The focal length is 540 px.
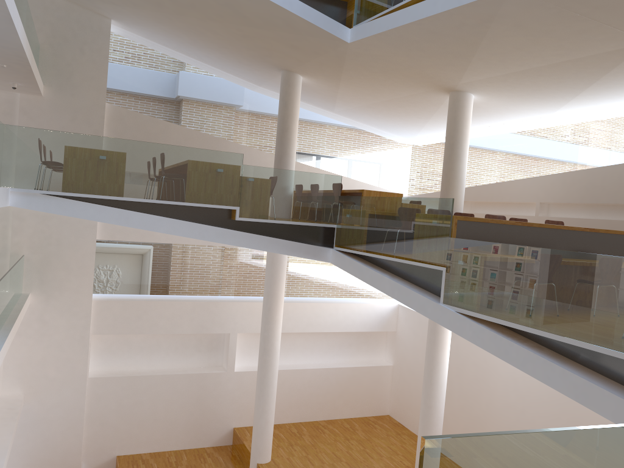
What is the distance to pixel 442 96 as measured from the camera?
10.1 metres

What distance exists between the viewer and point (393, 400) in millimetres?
14215

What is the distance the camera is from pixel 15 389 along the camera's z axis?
10.7m

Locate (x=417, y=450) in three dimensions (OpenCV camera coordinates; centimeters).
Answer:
(195, 400, 997)

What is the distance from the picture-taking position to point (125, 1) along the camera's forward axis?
968cm

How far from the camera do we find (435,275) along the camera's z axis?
6.72 m

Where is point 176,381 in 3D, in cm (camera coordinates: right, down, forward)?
(-304, 330, 1212)

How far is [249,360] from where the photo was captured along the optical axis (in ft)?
43.4

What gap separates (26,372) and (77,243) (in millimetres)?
2747

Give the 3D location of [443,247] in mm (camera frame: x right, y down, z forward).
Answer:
(1529, 152, 6263)

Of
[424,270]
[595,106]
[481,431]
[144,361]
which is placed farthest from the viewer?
[144,361]

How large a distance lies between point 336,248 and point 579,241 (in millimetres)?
3392

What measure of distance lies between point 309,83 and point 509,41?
504cm

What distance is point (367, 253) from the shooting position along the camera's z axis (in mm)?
7658

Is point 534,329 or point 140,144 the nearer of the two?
point 534,329

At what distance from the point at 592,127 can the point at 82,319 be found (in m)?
10.4

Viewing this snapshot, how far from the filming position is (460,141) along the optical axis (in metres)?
9.58

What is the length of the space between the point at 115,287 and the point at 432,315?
7.82 m

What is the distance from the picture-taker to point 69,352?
1109 cm

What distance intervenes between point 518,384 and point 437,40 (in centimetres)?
663

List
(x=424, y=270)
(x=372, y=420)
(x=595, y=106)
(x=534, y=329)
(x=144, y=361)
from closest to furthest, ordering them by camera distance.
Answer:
(x=534, y=329), (x=424, y=270), (x=595, y=106), (x=144, y=361), (x=372, y=420)

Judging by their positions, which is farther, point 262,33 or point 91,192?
point 262,33

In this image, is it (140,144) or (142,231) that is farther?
(142,231)
